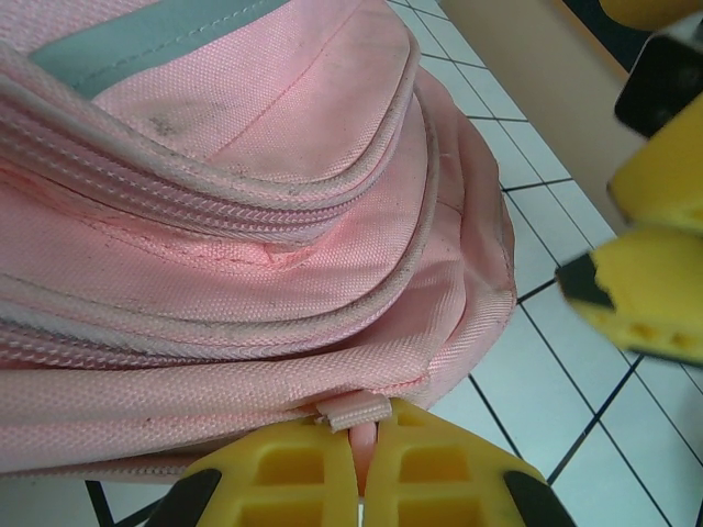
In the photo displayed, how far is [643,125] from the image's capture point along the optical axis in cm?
19.1

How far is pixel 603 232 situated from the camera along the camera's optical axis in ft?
1.713

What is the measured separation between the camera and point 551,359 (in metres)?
0.326

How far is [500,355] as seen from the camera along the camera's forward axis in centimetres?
29.6

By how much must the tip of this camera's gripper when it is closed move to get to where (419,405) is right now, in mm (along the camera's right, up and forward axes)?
(14, 4, 0)

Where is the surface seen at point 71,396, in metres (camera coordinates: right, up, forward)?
(-0.040, -0.019, 0.062)

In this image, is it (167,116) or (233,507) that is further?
(167,116)

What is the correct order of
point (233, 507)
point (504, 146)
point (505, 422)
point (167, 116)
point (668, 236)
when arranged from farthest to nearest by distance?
point (504, 146)
point (505, 422)
point (668, 236)
point (167, 116)
point (233, 507)

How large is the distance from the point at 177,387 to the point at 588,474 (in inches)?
11.94

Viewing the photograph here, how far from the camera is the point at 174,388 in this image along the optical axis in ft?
0.222

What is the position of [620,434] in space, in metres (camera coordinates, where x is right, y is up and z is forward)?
(0.203, -0.126, 0.323)

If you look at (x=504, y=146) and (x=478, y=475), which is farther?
(x=504, y=146)

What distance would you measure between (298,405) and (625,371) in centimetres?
39.6

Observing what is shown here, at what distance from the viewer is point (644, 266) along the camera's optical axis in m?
0.145

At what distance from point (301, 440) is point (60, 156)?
0.190ft

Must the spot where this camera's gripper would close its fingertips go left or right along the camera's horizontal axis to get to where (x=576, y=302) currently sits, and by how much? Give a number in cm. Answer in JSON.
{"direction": "right", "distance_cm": 7.4}

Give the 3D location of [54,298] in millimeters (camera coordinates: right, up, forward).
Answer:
(-42, -5, 61)

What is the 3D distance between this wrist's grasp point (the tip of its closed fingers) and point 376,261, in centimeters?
3.8

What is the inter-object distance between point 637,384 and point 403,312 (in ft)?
1.214

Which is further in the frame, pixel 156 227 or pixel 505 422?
pixel 505 422

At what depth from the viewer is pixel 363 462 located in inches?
2.87

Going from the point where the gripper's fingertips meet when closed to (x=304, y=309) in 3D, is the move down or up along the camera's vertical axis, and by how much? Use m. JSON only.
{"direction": "up", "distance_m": 0.026}

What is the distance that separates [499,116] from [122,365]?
0.560m

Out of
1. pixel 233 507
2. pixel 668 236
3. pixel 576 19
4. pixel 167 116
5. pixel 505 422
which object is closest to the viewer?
pixel 233 507

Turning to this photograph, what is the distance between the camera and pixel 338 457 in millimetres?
68

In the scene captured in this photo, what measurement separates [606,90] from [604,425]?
1.560 ft

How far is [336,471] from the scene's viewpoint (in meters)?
0.064
